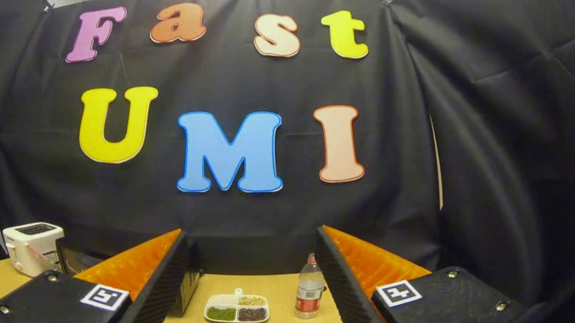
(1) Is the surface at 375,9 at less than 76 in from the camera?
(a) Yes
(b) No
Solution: (a)
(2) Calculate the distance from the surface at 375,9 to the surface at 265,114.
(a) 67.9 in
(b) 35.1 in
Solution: (b)
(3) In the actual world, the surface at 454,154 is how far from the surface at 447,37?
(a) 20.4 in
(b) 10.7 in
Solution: (a)
